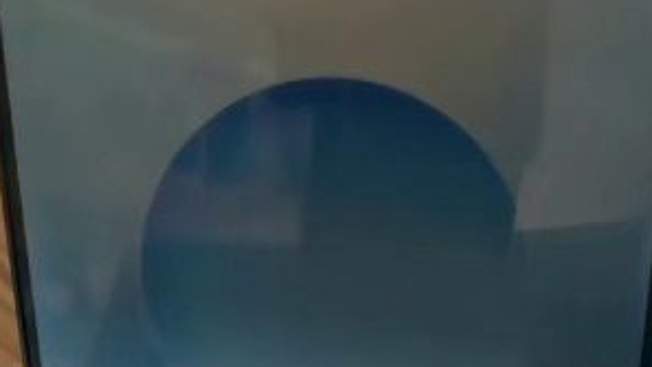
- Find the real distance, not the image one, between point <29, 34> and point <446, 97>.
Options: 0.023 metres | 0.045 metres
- 0.045 metres
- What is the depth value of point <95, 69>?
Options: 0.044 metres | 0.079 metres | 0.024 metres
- 0.079 metres
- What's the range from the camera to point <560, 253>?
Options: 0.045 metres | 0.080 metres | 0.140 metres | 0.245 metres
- 0.080 metres
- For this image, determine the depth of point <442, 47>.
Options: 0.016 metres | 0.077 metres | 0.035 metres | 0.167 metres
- 0.077 metres
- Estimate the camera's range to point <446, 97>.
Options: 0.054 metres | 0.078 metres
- 0.078 metres
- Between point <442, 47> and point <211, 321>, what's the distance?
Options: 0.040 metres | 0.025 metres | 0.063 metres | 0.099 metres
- 0.040 metres
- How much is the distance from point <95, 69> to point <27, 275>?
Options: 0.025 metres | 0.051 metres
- 0.025 metres
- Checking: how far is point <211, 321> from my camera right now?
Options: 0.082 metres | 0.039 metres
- 0.082 metres
